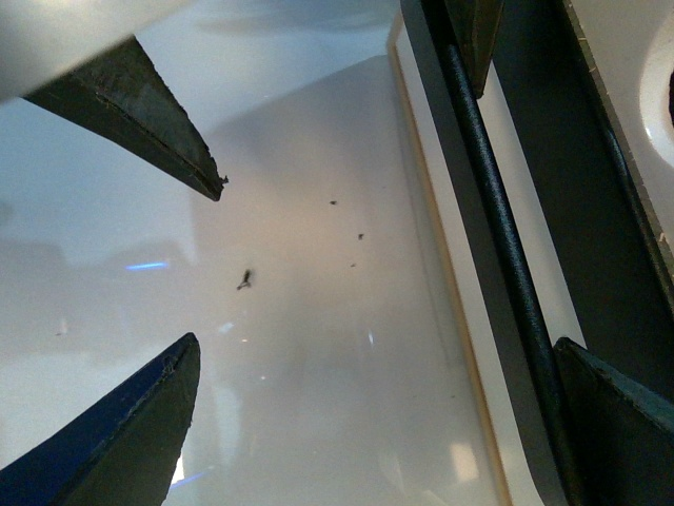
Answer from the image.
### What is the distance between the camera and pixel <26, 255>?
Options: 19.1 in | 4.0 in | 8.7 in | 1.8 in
8.7 in

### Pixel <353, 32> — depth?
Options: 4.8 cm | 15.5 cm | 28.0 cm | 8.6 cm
28.0 cm

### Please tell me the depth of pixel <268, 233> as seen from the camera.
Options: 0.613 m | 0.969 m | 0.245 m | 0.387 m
0.245 m

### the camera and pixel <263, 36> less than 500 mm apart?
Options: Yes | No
Yes

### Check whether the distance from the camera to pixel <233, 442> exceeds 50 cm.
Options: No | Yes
No

